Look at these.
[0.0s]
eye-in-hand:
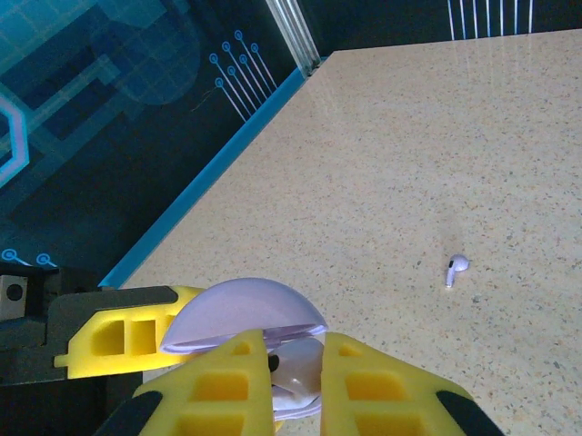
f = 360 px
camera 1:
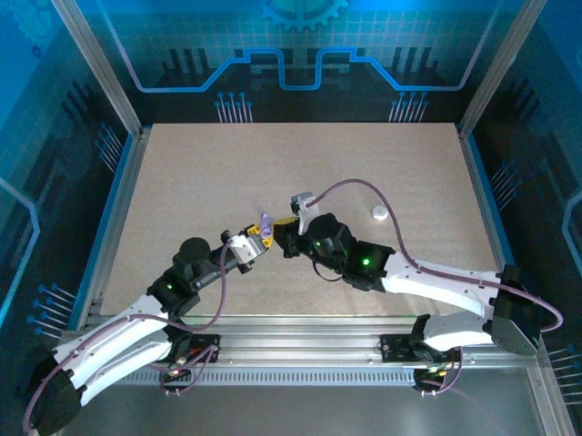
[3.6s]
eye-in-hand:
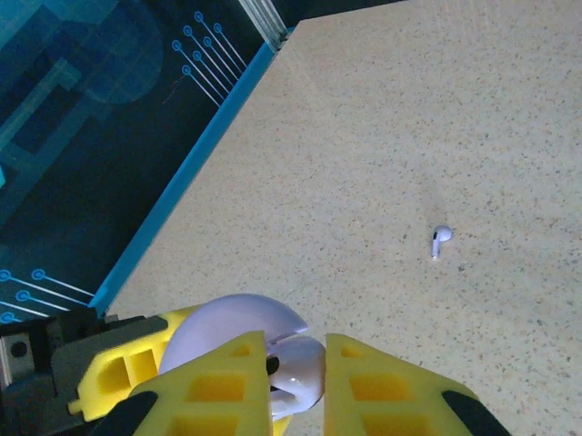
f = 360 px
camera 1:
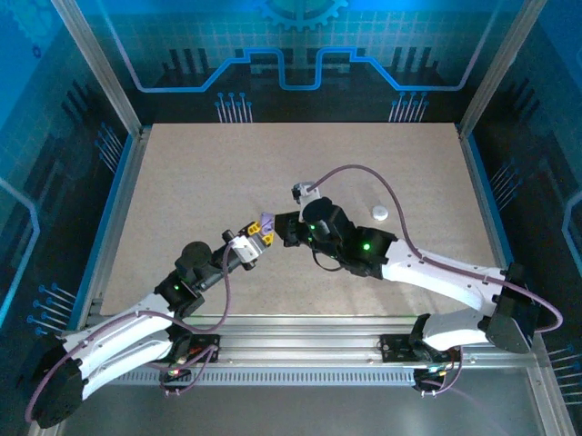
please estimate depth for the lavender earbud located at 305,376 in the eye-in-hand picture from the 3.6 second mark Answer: I'd say 83mm.
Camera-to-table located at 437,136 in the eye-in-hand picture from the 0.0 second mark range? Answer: I'd say 460mm.
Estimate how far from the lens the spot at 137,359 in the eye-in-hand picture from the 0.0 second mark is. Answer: 107mm.
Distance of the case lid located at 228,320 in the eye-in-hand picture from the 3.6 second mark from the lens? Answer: Estimated at 101mm.
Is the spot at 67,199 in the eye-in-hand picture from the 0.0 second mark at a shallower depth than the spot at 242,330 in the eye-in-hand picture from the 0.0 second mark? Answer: No
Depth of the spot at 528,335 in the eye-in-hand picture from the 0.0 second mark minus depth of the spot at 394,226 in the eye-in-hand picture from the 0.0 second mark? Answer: Looks like -124mm.
